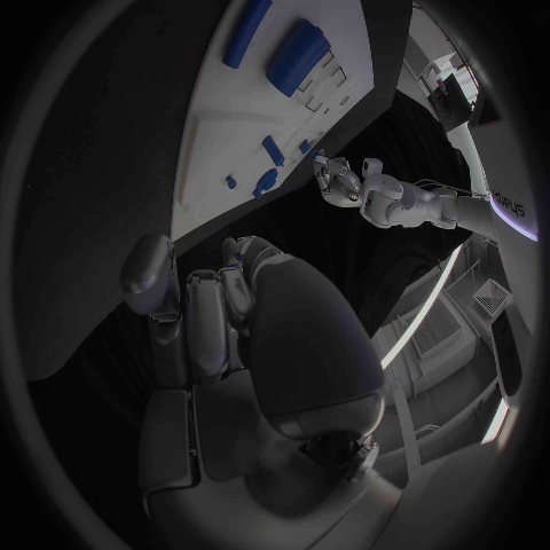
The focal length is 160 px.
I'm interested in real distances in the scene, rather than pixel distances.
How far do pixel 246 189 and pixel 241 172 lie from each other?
109 mm

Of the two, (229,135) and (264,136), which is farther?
(264,136)

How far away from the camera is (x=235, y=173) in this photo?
0.711ft

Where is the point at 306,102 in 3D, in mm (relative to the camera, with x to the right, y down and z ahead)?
(48, -183, 154)

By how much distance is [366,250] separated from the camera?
2.997 ft

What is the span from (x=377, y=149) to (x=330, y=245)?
700 millimetres

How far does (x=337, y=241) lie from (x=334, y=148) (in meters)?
0.480

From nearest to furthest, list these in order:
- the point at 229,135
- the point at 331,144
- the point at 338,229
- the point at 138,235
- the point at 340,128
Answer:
1. the point at 229,135
2. the point at 138,235
3. the point at 340,128
4. the point at 331,144
5. the point at 338,229

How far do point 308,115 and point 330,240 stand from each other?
2.508ft

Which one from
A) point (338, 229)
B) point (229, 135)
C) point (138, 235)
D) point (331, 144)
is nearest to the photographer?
point (229, 135)

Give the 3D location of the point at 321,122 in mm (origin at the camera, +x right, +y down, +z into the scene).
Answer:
(105, -251, 250)

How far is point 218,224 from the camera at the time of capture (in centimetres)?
40.1

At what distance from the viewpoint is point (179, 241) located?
0.296 metres

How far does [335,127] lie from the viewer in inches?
13.28

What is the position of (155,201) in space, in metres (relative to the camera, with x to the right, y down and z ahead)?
(-0.146, -0.074, 0.156)

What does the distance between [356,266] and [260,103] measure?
1016mm

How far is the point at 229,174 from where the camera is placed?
20.8 cm

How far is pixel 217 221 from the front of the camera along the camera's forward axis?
0.382 meters

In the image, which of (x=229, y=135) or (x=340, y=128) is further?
(x=340, y=128)

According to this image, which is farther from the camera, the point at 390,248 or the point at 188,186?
the point at 390,248

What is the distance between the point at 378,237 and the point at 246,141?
104.6 cm

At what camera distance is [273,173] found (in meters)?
0.333

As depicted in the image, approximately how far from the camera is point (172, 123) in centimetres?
9.7
